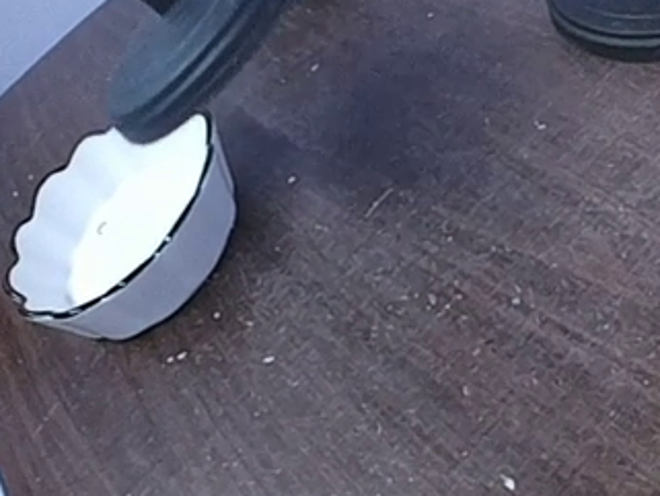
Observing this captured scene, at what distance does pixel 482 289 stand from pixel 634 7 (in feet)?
0.531

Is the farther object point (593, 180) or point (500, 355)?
point (593, 180)

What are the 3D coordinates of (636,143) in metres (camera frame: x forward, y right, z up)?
(0.279, 0.131, 0.046)

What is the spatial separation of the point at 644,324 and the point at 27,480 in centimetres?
30.2

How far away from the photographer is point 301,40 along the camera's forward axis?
1.458 feet

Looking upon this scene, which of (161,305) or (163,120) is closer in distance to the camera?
(163,120)

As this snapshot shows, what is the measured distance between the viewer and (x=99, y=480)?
0.305 meters

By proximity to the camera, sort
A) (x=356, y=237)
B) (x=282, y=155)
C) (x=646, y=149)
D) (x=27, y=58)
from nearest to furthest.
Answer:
(x=646, y=149) → (x=356, y=237) → (x=282, y=155) → (x=27, y=58)

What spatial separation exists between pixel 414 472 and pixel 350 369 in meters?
0.054

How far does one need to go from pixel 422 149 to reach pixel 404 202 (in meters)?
0.033

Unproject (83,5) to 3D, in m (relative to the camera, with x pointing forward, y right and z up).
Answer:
(0.716, -0.281, 0.264)

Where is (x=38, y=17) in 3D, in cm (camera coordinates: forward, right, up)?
(69.6, -32.6, 24.7)

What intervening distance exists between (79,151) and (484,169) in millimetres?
239

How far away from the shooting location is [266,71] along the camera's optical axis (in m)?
0.439

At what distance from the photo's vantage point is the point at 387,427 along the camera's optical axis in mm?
256

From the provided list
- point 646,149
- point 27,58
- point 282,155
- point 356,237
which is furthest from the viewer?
point 27,58

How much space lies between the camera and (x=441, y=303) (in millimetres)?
277

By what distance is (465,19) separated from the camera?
1.253 ft

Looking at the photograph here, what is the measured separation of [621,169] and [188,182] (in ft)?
0.740

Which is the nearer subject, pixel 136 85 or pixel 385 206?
pixel 136 85

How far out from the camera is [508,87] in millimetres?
333

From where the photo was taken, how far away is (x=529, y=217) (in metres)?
0.281

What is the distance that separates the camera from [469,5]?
390mm
